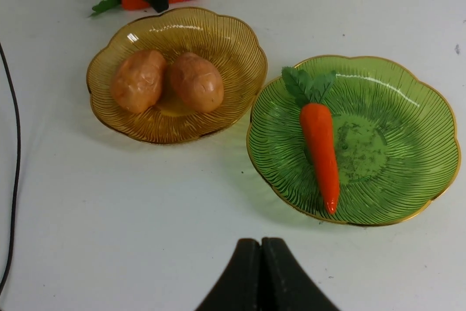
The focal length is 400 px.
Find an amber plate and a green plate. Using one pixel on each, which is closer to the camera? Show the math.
Amber plate: at (196, 31), depth ≈ 61.1 cm
Green plate: at (397, 148), depth ≈ 50.6 cm
Comparison: 50.6 < 61.1
Closer to the camera: green plate
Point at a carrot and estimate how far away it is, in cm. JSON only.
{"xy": [307, 89], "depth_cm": 52.4}
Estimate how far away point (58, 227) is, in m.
0.489
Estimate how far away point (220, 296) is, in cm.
8.2
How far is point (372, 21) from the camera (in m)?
0.629
